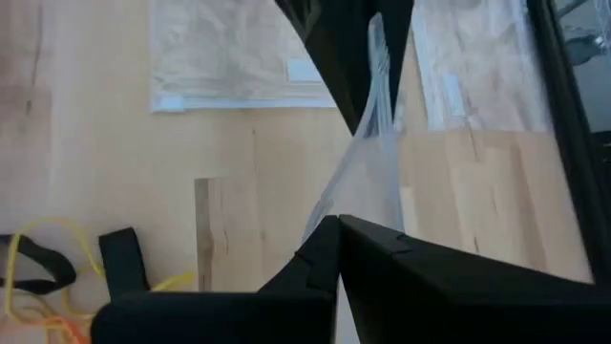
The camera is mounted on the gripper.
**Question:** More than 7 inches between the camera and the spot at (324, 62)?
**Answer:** No

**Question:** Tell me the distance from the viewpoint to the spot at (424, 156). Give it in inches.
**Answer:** It's 10.8 inches away.

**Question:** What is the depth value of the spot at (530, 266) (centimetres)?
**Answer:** Roughly 28.2 centimetres.

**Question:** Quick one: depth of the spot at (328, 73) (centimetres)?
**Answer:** That's 9.4 centimetres.

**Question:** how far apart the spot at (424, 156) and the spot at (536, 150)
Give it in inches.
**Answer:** Roughly 5.3 inches.

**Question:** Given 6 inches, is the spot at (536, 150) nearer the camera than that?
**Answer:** No

